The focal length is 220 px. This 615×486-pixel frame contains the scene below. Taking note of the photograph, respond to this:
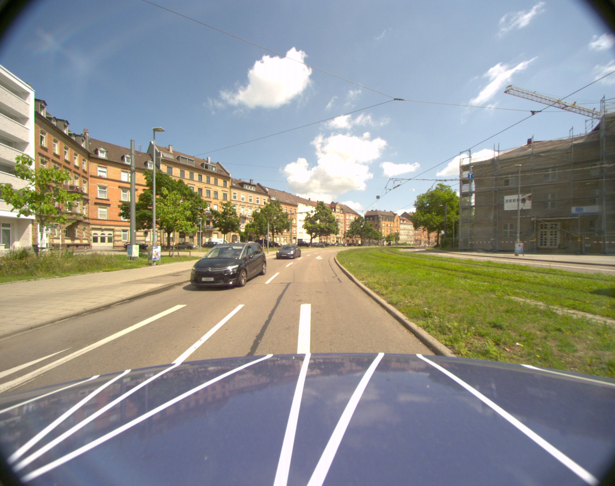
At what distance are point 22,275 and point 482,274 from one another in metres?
19.5

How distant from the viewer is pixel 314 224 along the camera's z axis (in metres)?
60.6

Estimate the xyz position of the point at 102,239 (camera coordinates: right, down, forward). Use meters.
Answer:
(-36.33, -1.11, 38.11)

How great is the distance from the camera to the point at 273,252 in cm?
3439

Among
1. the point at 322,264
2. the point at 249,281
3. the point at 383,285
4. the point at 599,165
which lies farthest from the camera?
the point at 599,165

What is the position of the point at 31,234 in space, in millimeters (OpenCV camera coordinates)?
(-31481, -1190, 24498)

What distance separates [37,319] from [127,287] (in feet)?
11.2

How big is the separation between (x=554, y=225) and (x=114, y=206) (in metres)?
66.8

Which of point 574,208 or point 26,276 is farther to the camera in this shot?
point 574,208

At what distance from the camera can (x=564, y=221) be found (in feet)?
85.1

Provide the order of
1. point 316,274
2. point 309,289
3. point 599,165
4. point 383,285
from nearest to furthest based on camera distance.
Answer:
point 383,285, point 309,289, point 316,274, point 599,165

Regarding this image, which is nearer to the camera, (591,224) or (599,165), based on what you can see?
(599,165)

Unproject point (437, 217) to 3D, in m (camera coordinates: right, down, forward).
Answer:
(32.23, -7.06, 54.05)

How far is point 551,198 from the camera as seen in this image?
87.7 feet

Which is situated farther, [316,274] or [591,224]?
[591,224]

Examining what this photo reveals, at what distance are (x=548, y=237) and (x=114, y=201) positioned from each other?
66491mm

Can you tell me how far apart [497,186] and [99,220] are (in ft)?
206

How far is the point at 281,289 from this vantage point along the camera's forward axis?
316 inches

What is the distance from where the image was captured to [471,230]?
30372mm

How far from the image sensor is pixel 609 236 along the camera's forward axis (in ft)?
78.1

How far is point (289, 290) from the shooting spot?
7.75 metres

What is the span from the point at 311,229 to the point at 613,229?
153 ft

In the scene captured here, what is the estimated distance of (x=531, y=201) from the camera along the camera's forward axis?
87.2 feet
